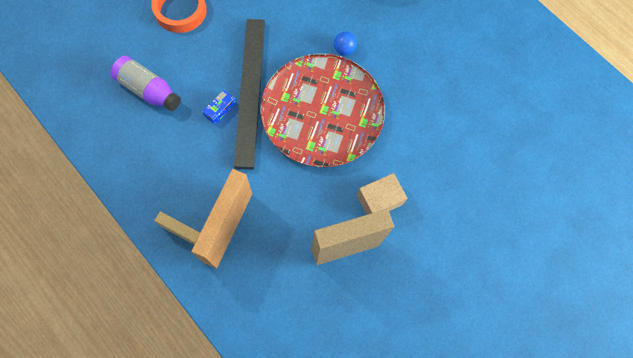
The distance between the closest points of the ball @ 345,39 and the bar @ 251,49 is 13.1cm.
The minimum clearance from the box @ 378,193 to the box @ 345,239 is 2.0cm.
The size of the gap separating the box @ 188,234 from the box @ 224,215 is 1.4cm.
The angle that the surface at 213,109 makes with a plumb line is 90°.
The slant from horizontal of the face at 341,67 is 21°.
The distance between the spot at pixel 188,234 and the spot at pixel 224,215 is 8.9cm.
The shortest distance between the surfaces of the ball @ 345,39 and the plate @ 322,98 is 0.6cm.
